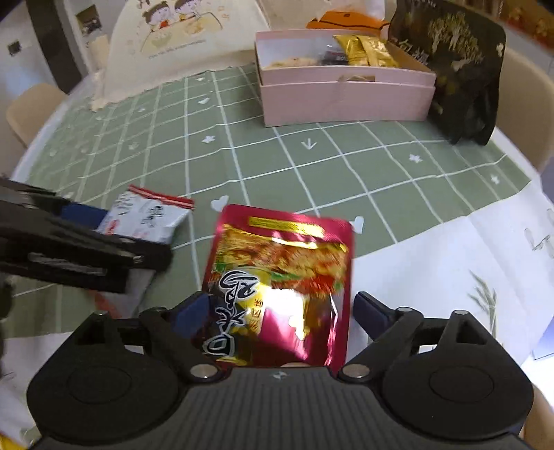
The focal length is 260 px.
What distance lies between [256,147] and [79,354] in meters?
0.23

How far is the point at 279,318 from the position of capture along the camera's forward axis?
125 mm

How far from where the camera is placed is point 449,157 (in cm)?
22.6

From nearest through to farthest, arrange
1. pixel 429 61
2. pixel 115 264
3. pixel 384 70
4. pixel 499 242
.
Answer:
pixel 115 264 < pixel 499 242 < pixel 384 70 < pixel 429 61

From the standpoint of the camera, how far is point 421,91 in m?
0.23

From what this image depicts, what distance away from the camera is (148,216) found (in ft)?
0.58

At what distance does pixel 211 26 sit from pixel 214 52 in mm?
58

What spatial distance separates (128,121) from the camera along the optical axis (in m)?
0.32

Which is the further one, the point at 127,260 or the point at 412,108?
the point at 412,108

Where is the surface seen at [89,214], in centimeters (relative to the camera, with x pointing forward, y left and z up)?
(17.3, 16.0, 1.7)

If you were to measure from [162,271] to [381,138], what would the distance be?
0.794ft

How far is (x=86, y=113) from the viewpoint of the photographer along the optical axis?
1.239 feet

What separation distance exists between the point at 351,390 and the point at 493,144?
1.194ft

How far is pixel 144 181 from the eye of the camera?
0.23 meters

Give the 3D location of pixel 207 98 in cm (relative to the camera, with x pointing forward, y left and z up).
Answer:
(31.8, 10.2, 19.2)

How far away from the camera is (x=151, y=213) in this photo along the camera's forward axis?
17.9 centimetres

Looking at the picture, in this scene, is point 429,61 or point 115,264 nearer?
point 115,264
